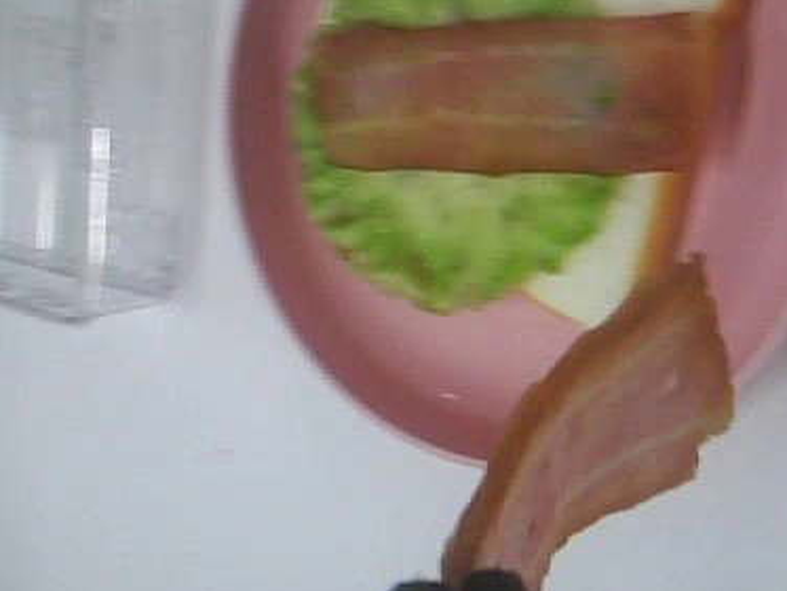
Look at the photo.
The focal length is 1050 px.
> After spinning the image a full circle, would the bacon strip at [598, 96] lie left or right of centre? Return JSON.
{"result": "right"}
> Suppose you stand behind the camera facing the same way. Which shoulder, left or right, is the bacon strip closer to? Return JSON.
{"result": "right"}
